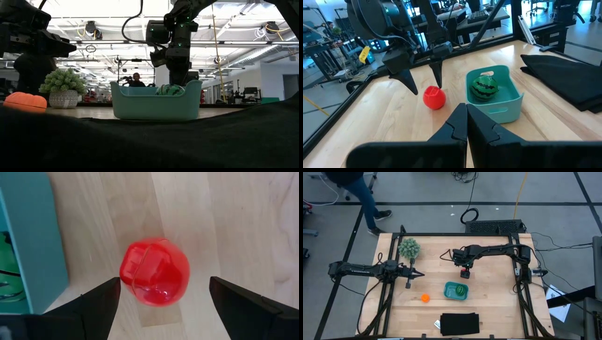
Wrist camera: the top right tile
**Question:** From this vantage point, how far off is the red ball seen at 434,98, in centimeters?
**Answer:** Roughly 36.1 centimeters.

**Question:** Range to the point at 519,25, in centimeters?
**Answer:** 68.8 centimeters from the camera.

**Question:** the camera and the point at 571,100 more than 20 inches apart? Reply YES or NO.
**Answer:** NO

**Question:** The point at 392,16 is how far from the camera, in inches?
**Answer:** Around 10.2 inches.

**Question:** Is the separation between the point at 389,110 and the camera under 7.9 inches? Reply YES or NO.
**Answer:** NO

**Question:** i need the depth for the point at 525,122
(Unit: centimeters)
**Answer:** It's roughly 27.8 centimeters from the lens.

